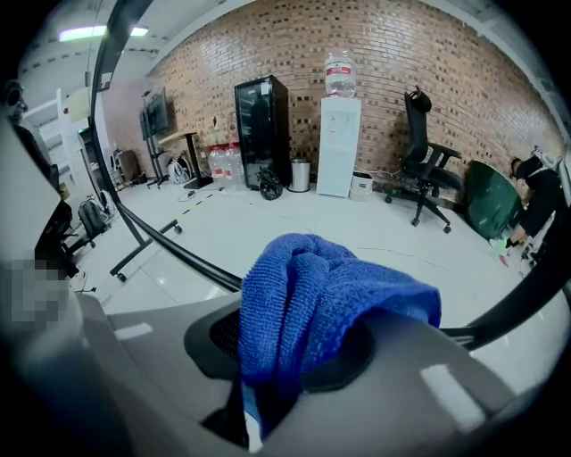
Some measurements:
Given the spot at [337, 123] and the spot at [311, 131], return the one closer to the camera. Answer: spot at [337, 123]
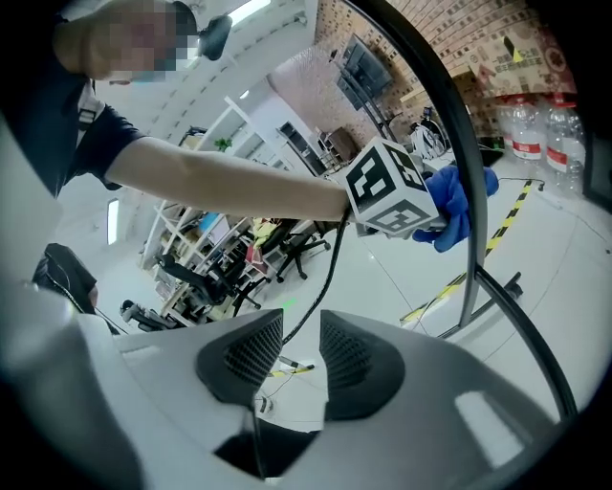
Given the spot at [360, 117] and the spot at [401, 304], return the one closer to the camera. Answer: spot at [401, 304]
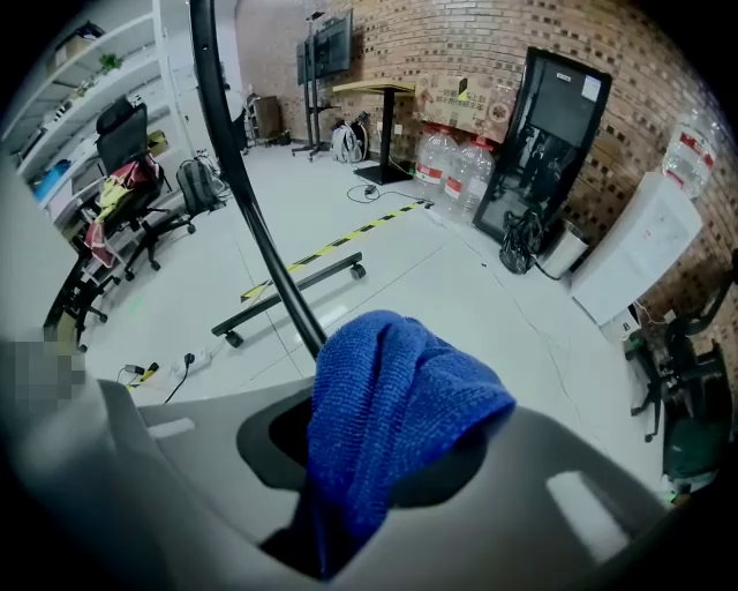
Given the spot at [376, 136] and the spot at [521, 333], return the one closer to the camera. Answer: spot at [521, 333]
